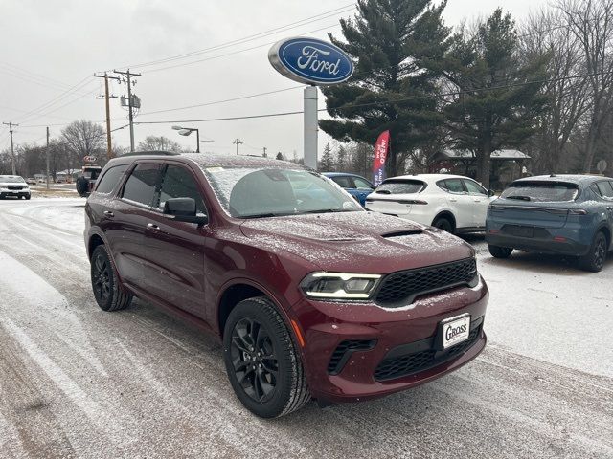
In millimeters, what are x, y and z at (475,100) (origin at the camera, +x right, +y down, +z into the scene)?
(10043, -7654, 25812)

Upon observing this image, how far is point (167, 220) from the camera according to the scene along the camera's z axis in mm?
3594

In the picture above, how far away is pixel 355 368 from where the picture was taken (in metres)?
2.34

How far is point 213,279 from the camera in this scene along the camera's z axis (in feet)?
9.90

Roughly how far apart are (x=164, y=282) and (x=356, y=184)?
29.5 ft

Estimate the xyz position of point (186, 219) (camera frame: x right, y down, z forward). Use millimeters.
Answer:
(-889, -74, 3215)

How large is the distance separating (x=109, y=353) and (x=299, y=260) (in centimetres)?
223

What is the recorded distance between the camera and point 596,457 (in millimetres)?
2381

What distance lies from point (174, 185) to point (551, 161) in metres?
34.4

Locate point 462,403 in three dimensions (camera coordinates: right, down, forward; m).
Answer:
(1.06, 1.18, 2.95)

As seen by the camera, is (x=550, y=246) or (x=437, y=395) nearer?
(x=437, y=395)

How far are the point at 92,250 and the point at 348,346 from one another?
4.03 meters

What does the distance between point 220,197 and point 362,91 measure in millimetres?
26005

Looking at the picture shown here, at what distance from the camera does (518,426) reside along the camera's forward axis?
2684 mm

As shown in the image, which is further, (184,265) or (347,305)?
(184,265)

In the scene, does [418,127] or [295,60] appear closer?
[295,60]

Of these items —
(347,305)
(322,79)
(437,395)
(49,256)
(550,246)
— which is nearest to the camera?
(347,305)

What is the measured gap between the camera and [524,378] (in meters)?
3.31

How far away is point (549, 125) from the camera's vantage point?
1249 inches

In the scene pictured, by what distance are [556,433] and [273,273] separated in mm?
1952

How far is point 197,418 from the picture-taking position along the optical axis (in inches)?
108

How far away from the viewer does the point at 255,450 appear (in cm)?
242

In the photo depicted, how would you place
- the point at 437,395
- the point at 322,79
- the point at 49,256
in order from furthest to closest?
the point at 322,79, the point at 49,256, the point at 437,395
